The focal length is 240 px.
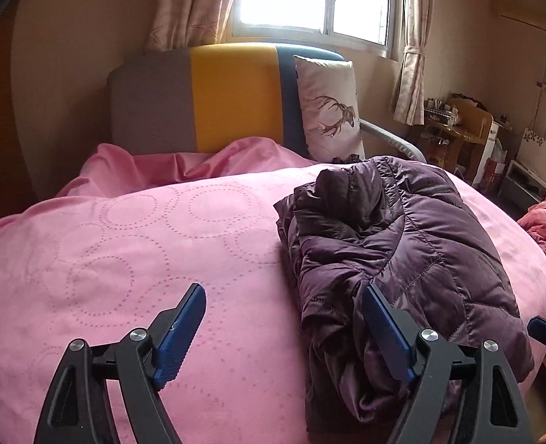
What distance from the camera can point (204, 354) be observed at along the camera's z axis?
0.175 m

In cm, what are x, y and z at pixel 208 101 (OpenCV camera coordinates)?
(-25.3, -46.9, 81.2)

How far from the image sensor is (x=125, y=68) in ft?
2.195

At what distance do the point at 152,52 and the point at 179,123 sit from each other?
0.417 m

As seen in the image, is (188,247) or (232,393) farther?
(188,247)

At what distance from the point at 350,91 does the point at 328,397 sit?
3.455 ft

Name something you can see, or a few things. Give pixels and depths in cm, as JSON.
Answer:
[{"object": "pink bedspread", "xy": [131, 245], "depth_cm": 27.5}, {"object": "wooden desk", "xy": [460, 130], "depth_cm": 122.6}, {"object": "deer-print pillow", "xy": [330, 107], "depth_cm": 84.9}]

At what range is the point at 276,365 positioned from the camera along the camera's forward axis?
17.1 cm

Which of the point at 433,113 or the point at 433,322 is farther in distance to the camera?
the point at 433,113

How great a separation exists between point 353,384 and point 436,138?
182.4 cm

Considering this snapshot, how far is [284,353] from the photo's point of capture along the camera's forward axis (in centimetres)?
18.0

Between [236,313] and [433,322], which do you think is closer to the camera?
[433,322]

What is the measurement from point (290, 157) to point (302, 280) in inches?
29.20

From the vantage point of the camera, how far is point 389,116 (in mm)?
1375

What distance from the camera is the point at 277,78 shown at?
2.798 ft

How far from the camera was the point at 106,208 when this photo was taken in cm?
34.1

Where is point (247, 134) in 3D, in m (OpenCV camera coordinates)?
(-0.107, -0.351, 0.909)

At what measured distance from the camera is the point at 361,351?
0.319 feet
